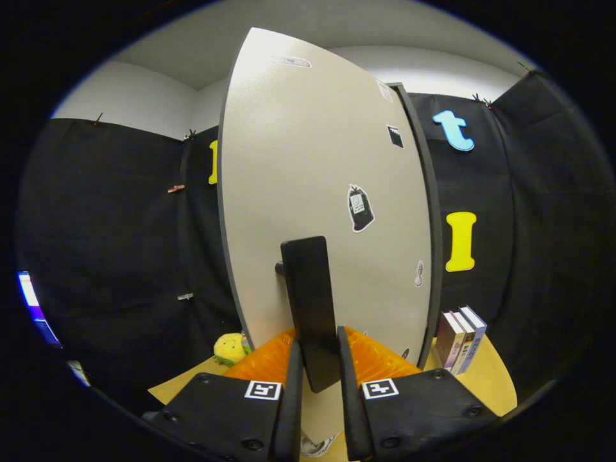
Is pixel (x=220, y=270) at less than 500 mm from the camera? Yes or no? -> no
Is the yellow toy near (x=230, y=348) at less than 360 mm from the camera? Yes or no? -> no
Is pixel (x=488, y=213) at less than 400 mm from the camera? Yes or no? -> no
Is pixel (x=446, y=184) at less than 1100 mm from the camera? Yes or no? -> yes
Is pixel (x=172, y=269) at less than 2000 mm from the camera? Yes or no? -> yes
